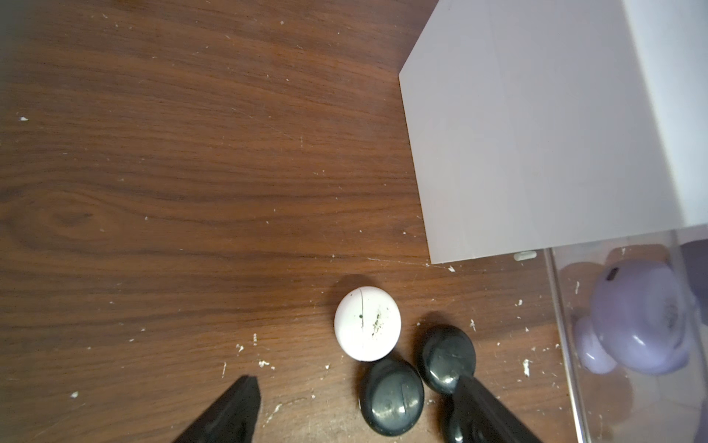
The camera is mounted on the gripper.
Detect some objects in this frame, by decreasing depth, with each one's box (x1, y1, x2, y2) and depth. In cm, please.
- black round stone: [417, 325, 476, 395]; 18.7 cm
- white round stone: [334, 286, 401, 361]; 17.3 cm
- black round stone: [360, 357, 424, 436]; 17.0 cm
- white box: [399, 0, 708, 263]; 11.7 cm

